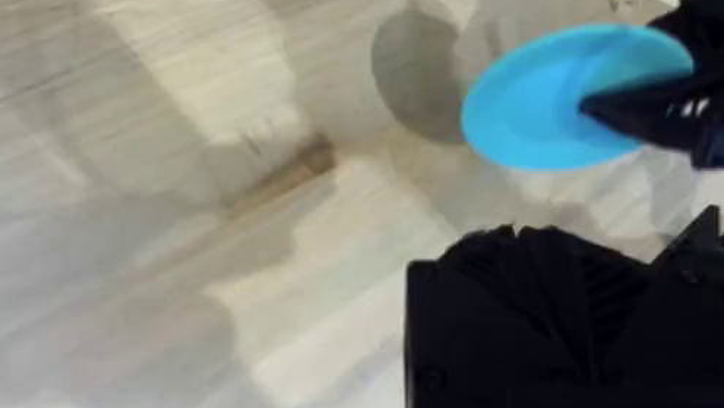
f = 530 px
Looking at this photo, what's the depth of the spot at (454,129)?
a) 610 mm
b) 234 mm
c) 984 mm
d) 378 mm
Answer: d) 378 mm
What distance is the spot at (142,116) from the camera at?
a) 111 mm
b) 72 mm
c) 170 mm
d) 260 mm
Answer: d) 260 mm
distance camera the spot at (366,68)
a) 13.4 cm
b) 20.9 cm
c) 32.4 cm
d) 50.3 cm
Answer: c) 32.4 cm
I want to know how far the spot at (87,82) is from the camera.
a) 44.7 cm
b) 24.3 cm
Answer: b) 24.3 cm
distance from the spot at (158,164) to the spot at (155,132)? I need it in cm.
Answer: 1.6 cm.
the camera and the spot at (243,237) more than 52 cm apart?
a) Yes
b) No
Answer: b) No
